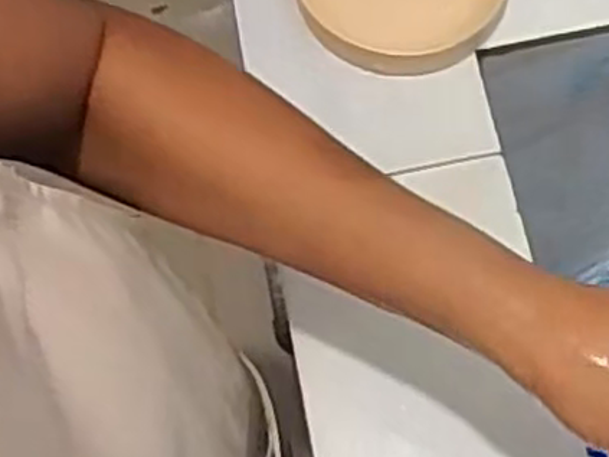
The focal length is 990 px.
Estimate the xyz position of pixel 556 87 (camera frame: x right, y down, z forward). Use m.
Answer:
(0.158, -0.089, 0.603)

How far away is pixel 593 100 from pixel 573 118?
22 mm

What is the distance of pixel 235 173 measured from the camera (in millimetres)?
366

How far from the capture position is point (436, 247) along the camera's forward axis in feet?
1.128

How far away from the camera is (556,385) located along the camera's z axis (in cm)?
32.4

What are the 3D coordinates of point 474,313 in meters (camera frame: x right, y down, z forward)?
(0.058, 0.029, 0.335)

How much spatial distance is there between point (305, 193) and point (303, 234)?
0.015 m

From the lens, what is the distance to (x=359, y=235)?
1.157ft

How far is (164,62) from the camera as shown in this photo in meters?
0.382

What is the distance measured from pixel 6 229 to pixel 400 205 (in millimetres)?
140

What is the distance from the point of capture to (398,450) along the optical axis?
479 mm

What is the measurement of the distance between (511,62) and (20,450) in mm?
412

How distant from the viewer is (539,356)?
0.326m

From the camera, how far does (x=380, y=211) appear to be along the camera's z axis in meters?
0.354

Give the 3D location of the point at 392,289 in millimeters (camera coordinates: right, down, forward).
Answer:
(32, 21, 353)

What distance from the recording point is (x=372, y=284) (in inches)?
14.09
